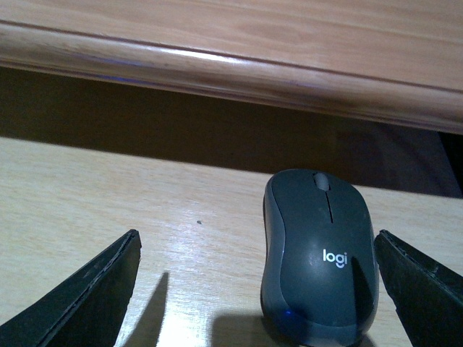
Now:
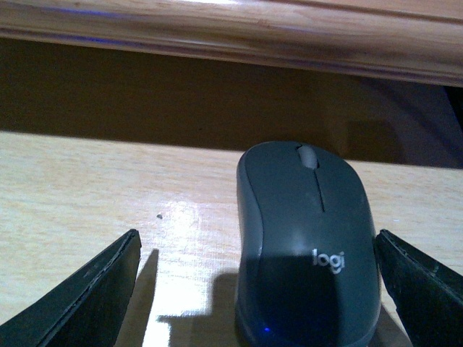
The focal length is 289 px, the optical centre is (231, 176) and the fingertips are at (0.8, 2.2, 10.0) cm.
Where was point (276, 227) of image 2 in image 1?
[295, 233]
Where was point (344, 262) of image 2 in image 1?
[347, 259]
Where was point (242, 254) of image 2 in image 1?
[268, 253]
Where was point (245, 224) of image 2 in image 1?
[272, 230]
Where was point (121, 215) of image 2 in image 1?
[168, 219]
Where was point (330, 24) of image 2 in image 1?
[341, 85]
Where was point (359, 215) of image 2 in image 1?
[361, 226]
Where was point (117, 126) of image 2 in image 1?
[165, 148]
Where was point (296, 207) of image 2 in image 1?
[311, 218]
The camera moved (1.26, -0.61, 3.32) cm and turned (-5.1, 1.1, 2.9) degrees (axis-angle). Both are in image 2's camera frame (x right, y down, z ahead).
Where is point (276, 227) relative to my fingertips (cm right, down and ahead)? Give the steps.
Same point in image 1: (295, 233)
Lens distortion: small
Corrected for the turn = (295, 233) rotated by (5.1, -1.1, -2.9) degrees = (291, 203)
Shift in y = 203 − 227 = -24 px
Pixels from centre = 203 − 176 = 27 px
Depth = (focal length × move down − pixels from centre × move ahead) ÷ shift = (289 × (-0.61) − 27 × 3.32) ÷ (-24) = (-176.29 − 89.64) ÷ (-24) = -265.93 ÷ (-24) = 11.1 cm
Right of the camera = (x − centre x) × depth ÷ focal length = (276 − 231) × 11.1 ÷ 289 = 1.7 cm
Down from the camera = (y − centre y) × depth ÷ focal length = (227 − 176) × 11.1 ÷ 289 = 2.0 cm
From the fingertips = (right, down, depth) − fingertips = (1.7, 2.0, 11.1) − (0.8, 2.2, 10.0) = (0.9, -0.2, 1.1) cm
Between the fingers? maybe
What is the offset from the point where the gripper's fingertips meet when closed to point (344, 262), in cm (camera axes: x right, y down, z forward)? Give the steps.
Same point in image 1: (347, 259)
Lens distortion: small
Corrected for the turn = (347, 259) rotated by (5.1, -1.1, -2.9) degrees = (342, 226)
Shift in y = 226 − 262 = -36 px
Pixels from centre = 226 − 176 = 50 px
Depth = (focal length × move down − pixels from centre × move ahead) ÷ shift = (289 × (-0.61) − 50 × 3.32) ÷ (-36) = (-176.29 − 166) ÷ (-36) = -342.29 ÷ (-36) = 9.5 cm
Right of the camera = (x − centre x) × depth ÷ focal length = (344 − 231) × 9.5 ÷ 289 = 3.7 cm
Down from the camera = (y − centre y) × depth ÷ focal length = (262 − 176) × 9.5 ÷ 289 = 2.8 cm
From the fingertips = (right, down, depth) − fingertips = (3.7, 2.8, 9.5) − (0.8, 2.2, 10.0) = (2.9, 0.6, -0.5) cm
Between the fingers? maybe
